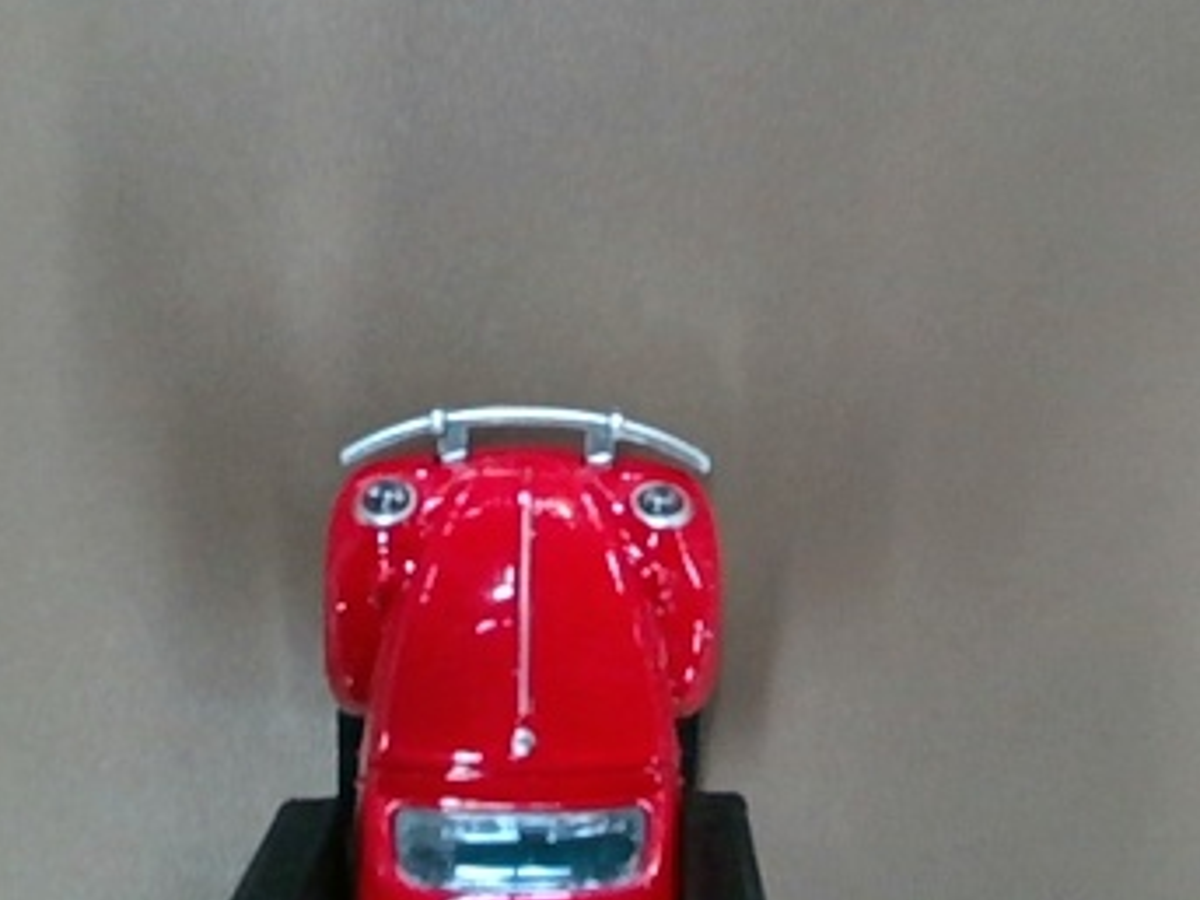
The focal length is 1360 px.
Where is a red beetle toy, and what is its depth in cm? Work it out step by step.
Pixel: (523, 572)
Endpoints: (358, 794), (683, 794)
Size in the image = 683 − 358 = 325 px
Real size ≈ 3.3 cm
Depth = focal length × real size ÷ size in the image = 1360 × 3.3 ÷ 325 = 13.8 cm
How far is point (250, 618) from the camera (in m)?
0.17
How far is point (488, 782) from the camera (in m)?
0.14
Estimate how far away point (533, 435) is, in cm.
16.6
